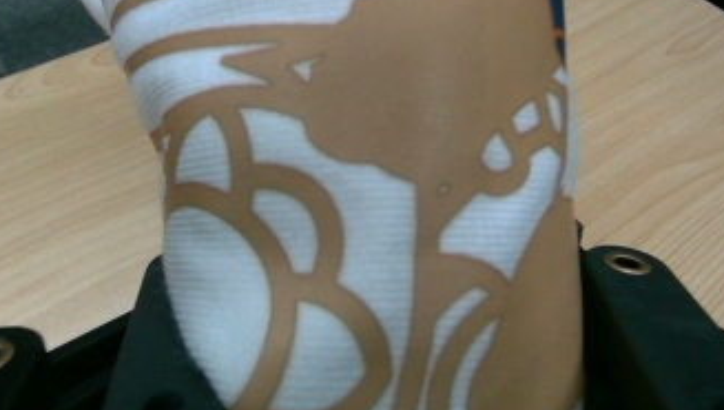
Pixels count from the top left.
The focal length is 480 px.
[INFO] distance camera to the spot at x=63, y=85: 25 centimetres
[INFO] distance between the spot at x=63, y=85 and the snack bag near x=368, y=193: 26 centimetres
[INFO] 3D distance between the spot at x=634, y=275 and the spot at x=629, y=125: 24 centimetres
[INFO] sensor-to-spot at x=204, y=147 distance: 6 centimetres
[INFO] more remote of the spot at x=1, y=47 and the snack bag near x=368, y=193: the spot at x=1, y=47
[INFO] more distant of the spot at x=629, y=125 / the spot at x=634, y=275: the spot at x=629, y=125
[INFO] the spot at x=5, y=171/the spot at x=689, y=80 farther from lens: the spot at x=689, y=80
